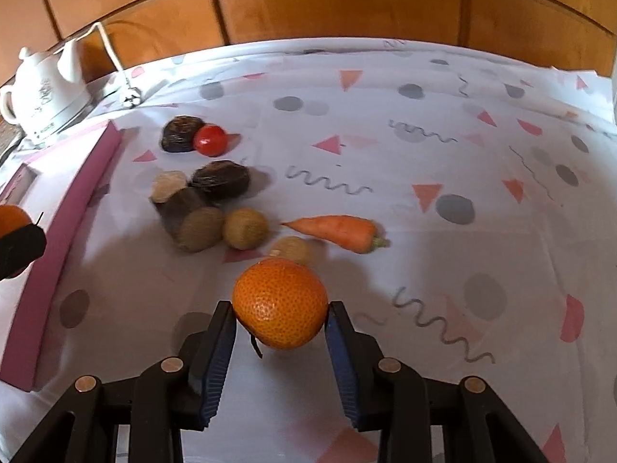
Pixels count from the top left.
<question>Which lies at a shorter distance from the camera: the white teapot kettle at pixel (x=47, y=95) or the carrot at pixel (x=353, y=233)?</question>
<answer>carrot</answer>
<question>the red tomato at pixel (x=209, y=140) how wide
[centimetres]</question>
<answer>2.9</answer>
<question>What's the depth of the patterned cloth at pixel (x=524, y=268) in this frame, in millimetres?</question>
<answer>137</answer>
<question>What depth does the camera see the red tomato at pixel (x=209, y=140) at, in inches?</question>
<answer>9.6</answer>
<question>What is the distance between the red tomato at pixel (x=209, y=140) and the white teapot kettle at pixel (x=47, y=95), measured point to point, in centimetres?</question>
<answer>37.5</answer>
